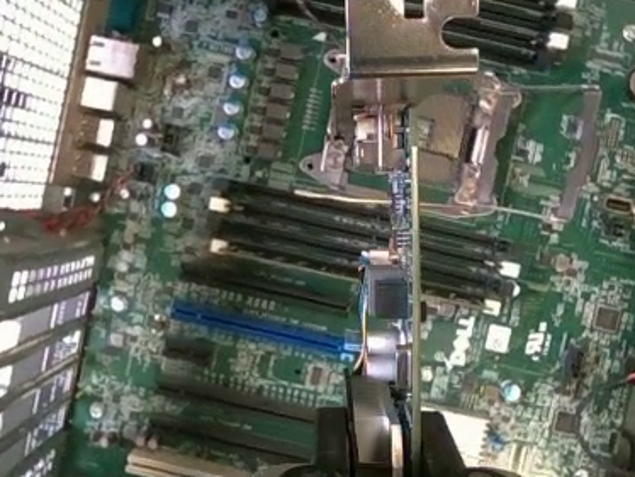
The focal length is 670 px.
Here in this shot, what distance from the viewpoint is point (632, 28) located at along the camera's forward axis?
32.9 cm

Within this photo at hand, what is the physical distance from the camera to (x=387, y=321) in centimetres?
14.6

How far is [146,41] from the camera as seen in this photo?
0.34m

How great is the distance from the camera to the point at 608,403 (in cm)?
34.3

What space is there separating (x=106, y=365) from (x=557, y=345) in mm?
236

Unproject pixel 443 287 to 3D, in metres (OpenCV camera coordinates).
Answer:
(0.064, 0.025, 0.339)

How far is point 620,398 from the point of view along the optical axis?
1.122 feet

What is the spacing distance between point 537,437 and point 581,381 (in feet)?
0.12

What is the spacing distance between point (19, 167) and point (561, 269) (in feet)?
0.85

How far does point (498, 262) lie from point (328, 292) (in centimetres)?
8.7

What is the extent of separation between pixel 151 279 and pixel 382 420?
0.789 feet

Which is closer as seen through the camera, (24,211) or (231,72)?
(24,211)

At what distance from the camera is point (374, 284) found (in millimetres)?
147

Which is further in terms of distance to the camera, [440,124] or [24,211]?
[440,124]

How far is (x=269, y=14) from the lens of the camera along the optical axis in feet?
1.11

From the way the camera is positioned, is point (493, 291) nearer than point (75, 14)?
No

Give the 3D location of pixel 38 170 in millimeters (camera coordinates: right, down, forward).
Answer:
(-125, -31, 301)

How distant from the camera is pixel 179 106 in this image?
13.61 inches

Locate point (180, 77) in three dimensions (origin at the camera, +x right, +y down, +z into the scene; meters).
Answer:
(-0.068, -0.081, 0.334)

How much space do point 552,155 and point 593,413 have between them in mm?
135

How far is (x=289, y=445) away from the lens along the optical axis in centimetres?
35.0
